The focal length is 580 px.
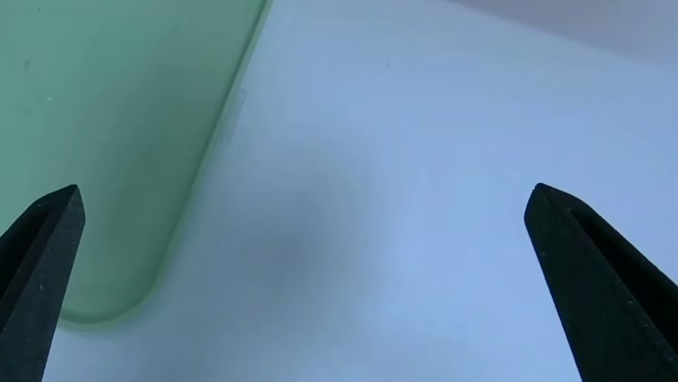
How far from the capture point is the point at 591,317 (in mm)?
101

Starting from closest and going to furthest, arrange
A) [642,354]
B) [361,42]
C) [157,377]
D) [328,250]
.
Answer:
[642,354]
[157,377]
[328,250]
[361,42]

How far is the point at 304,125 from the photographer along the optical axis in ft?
0.98

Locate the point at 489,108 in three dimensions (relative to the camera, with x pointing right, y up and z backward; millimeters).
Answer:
(75, 41, -315)

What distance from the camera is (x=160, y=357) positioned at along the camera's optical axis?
25.5cm

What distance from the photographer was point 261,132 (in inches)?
11.54

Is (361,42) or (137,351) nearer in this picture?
(137,351)

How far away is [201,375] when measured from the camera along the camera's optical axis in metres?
0.26

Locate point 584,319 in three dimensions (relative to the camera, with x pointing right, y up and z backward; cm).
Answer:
(4.1, -2.2, -10.3)

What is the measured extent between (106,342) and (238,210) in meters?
0.09

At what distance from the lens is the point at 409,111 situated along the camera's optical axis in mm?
308

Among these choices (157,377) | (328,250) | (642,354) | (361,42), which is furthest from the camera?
(361,42)

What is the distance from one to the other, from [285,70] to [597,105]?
6.37 inches

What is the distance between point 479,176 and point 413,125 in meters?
0.04

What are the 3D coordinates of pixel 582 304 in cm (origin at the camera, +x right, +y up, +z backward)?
(4.1, -1.9, -10.4)

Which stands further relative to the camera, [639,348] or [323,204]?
[323,204]

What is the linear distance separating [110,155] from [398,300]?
6.16 inches

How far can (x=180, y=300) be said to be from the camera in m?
0.26

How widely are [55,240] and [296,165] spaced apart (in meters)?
0.20

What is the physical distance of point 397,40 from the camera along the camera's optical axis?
31.8 centimetres

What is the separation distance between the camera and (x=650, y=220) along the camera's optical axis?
30.9 centimetres

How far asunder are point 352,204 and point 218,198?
0.07 meters

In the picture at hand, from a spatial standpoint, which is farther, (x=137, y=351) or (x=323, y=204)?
(x=323, y=204)
